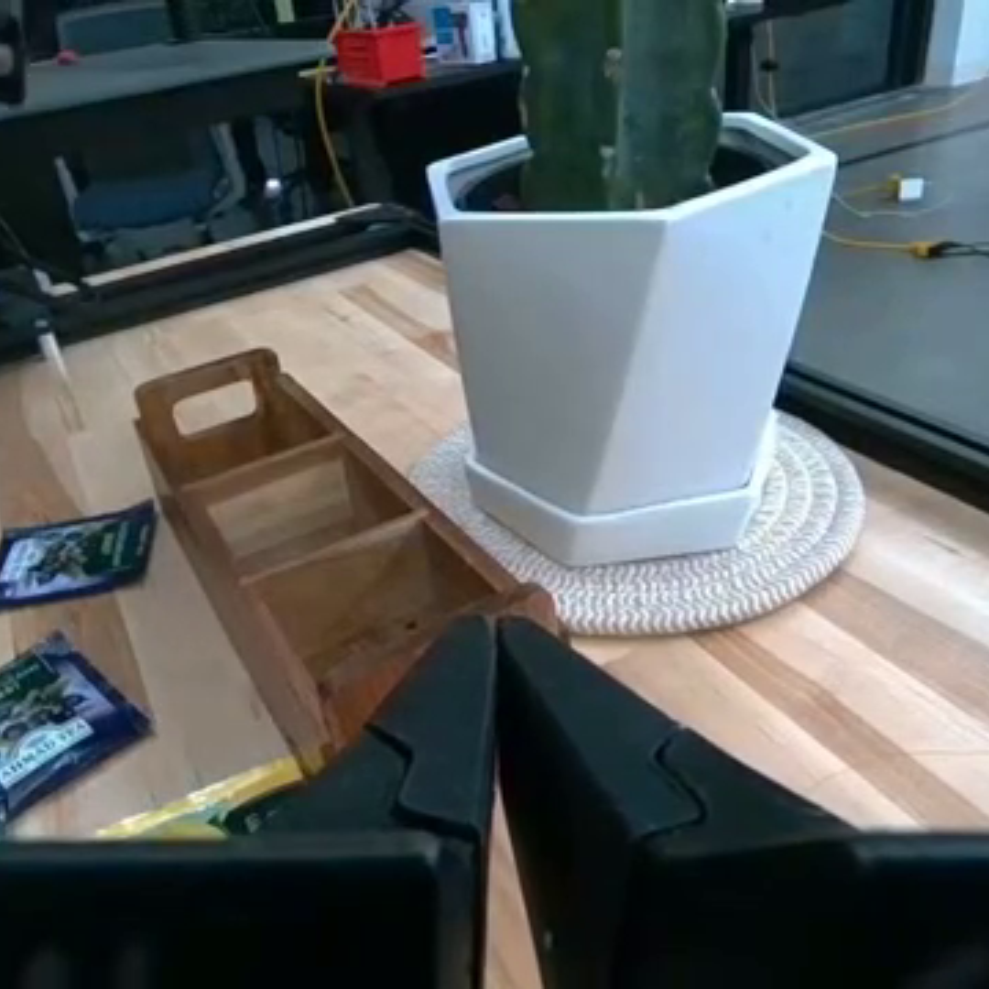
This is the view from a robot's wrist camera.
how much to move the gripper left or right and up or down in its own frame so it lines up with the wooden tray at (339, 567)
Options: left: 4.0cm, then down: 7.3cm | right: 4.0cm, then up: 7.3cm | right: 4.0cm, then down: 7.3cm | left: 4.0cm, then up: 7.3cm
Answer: left: 4.0cm, then down: 7.3cm
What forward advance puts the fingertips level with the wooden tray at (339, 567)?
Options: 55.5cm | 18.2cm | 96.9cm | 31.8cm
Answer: 18.2cm
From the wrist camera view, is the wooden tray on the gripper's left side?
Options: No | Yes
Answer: Yes
